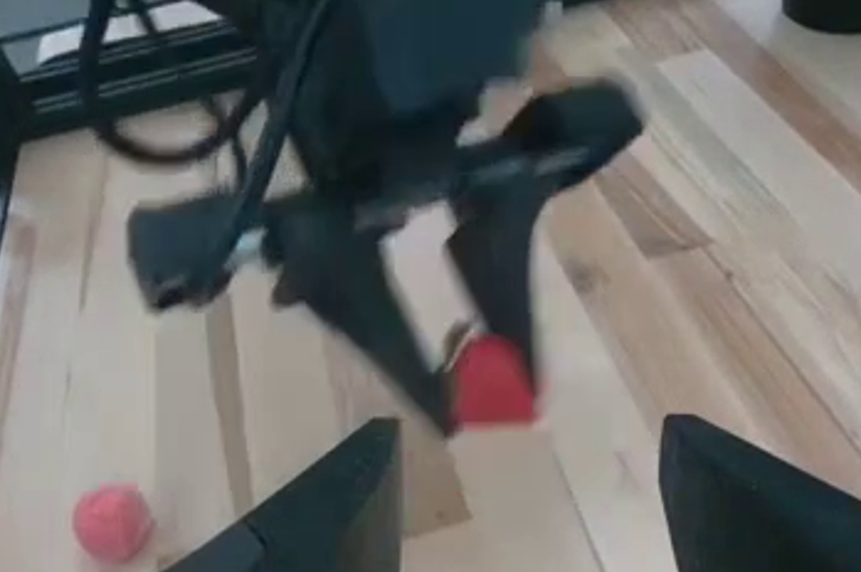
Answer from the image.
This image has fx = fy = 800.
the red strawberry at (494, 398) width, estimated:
2 centimeters
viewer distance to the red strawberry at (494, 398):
25 centimeters
